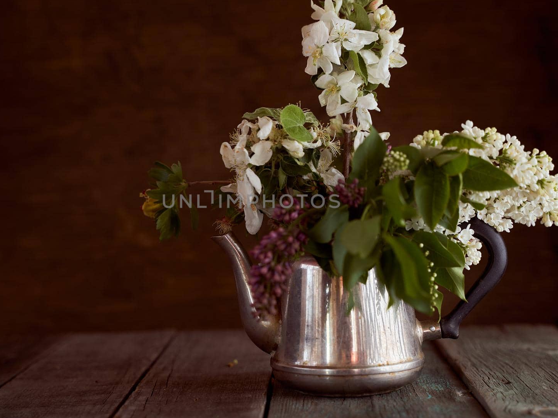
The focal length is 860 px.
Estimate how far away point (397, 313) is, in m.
0.685
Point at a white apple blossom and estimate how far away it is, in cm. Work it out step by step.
Position in the image: (247, 173)
Opposite edges: (243, 121), (252, 233)
Span in the image = √((252 − 243)² + (233 − 121)²) = 112 px
Real span ≈ 9.0 cm
Depth = focal length × real span ÷ span in the image = 860 × 9.0 ÷ 112 = 69.1 cm
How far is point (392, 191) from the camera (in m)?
0.598
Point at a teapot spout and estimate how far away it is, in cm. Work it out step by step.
Position in the image: (245, 300)
Opposite edges: (225, 234), (270, 353)
Span in the image = √((270 − 225)² + (353 − 234)²) = 127 px
Real span ≈ 10.8 cm
Depth = focal length × real span ÷ span in the image = 860 × 10.8 ÷ 127 = 73.1 cm
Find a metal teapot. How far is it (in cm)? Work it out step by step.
Position in the image: (350, 335)
Opposite edges: (249, 335), (498, 280)
Span in the image = √((498 − 249)² + (335 − 280)²) = 255 px
Real span ≈ 20.1 cm
Depth = focal length × real span ÷ span in the image = 860 × 20.1 ÷ 255 = 67.8 cm
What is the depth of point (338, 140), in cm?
73.4
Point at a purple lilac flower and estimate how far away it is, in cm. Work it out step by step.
Position in the image: (276, 260)
Opposite edges: (257, 316), (294, 201)
Span in the image = √((294 − 257)² + (316 − 201)²) = 121 px
Real span ≈ 8.6 cm
Depth = focal length × real span ÷ span in the image = 860 × 8.6 ÷ 121 = 61.1 cm
